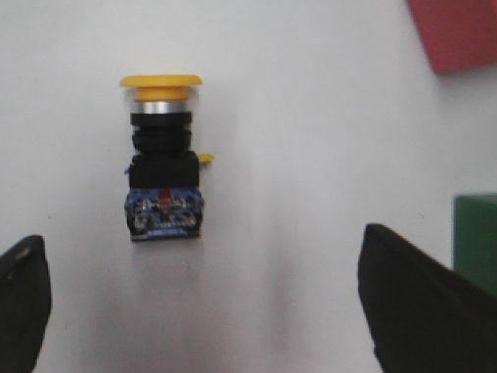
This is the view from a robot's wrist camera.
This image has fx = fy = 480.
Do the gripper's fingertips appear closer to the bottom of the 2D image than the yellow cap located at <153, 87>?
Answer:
Yes.
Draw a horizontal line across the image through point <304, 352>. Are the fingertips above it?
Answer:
Yes.
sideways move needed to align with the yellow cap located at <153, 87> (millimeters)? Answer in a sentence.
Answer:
The side offset from the fingertips to the yellow cap located at <153, 87> works out to 25 mm to the left.
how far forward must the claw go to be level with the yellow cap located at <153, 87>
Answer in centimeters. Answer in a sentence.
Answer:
Along where the gripper points, the separation between its tips and the yellow cap located at <153, 87> is 10.3 cm.
